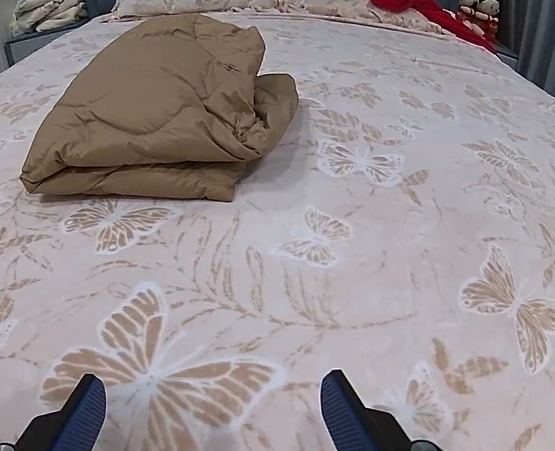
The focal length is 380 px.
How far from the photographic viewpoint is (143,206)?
14.20 inches

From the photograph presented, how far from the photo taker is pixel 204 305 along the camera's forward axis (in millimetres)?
272

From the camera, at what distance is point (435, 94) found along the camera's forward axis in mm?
682

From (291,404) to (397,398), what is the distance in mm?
70

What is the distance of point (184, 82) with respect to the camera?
37.0cm

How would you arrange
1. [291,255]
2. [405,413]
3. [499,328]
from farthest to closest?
[291,255] → [499,328] → [405,413]

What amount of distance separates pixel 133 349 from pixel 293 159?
0.917 feet

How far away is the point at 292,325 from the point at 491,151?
17.48 inches

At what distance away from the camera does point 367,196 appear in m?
0.38

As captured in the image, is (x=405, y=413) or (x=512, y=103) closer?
(x=405, y=413)

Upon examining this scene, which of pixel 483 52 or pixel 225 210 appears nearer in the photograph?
pixel 225 210

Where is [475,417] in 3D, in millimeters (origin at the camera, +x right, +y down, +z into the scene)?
(136, 117, 201)

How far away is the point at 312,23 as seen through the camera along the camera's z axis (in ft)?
3.86

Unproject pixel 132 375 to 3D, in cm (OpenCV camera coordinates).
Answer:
(-9.3, 9.8, 22.1)

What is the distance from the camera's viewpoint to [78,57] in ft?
2.68

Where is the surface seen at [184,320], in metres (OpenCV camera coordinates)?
(-0.066, 0.067, 0.260)

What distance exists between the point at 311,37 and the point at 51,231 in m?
0.89

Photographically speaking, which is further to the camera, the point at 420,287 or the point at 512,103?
the point at 512,103

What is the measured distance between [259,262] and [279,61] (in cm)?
56.2

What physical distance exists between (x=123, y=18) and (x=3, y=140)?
40.91 inches

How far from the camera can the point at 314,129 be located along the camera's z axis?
49.3 cm

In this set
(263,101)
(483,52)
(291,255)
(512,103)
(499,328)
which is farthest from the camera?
(483,52)

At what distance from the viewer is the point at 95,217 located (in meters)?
0.34
